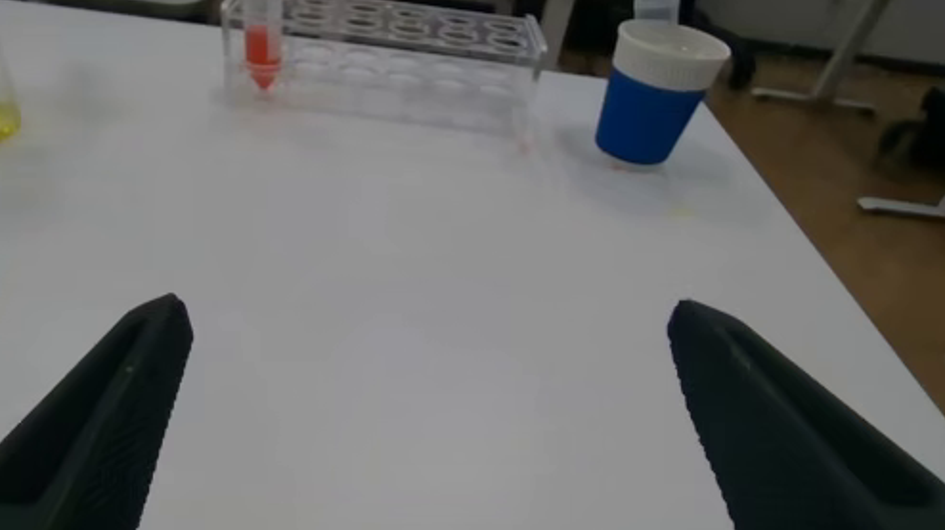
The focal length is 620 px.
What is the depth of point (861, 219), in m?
2.020
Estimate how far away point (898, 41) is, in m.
3.231
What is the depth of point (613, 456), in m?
0.282
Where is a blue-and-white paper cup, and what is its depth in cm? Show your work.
Position in the image: (670, 58)
Edges: (609, 84), (696, 103)
Apparent size = √((696 - 609)² + (103 - 84)²) = 89 px
Physical size ≈ 6.3 cm
Depth = focal length · physical size / apparent size = 620 · 6.3 / 89 = 43.9 cm
